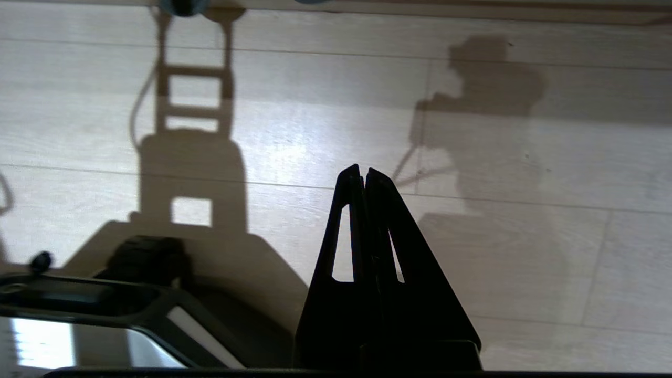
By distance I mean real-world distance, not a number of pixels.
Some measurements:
As the crow flies, the spot at pixel (204, 36) to the spot at pixel (196, 217) is eleven inches.
The spot at pixel (204, 36) appears at a camera distance of nineteen inches.
The camera is separated from the spot at pixel (623, 294) by twenty inches.
The distance of the spot at pixel (190, 313) from the spot at pixel (21, 315) is about six inches.
From where the picture was taken, the spot at pixel (27, 58) is about twenty inches away.
Between the spot at pixel (302, 199) and the spot at pixel (21, 315), the more distant from the lens is the spot at pixel (302, 199).
Between the spot at pixel (196, 217) and the spot at pixel (190, 313), the lens is nearest to the spot at pixel (190, 313).
